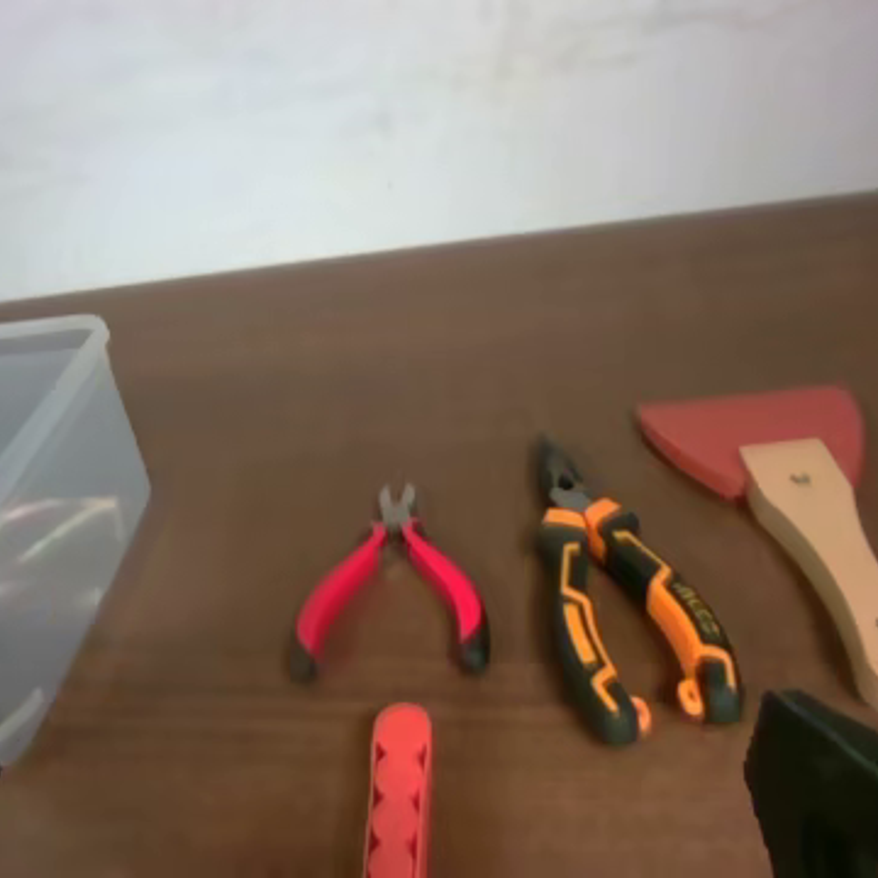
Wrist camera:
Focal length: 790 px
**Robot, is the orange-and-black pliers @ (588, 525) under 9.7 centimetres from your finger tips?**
no

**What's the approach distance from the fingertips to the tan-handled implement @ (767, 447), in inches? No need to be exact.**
Roughly 9 inches ahead of the tips.

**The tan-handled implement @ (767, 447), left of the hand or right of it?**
For the tan-handled implement @ (767, 447), it's right.

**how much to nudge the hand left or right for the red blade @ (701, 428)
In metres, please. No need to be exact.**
0.16 metres right, approximately.

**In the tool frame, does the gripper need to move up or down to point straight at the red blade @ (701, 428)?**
For pointing at the red blade @ (701, 428), the required vertical shift in the tool frame is down.

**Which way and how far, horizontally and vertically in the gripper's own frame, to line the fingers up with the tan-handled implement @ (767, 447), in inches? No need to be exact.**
Move the gripper 7 inches right and 3 inches down.

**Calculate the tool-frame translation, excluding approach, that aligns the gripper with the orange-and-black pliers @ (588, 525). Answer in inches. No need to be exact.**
Go 4 inches right and 4 inches down.

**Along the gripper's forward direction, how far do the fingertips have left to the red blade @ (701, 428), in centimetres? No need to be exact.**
26 centimetres or so.

